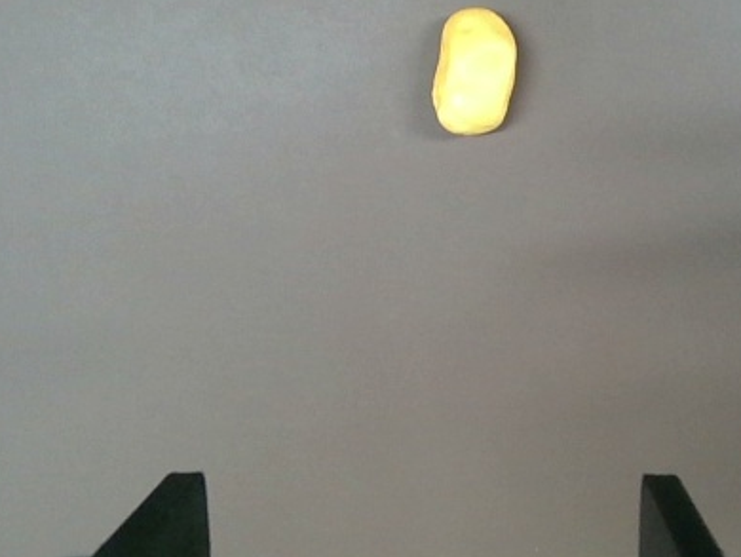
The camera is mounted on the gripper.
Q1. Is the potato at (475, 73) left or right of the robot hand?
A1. right

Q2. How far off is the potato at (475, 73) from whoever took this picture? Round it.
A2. approximately 21 inches

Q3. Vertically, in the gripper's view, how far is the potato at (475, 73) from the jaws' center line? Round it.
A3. 6 inches up

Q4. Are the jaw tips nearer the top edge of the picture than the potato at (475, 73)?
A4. no

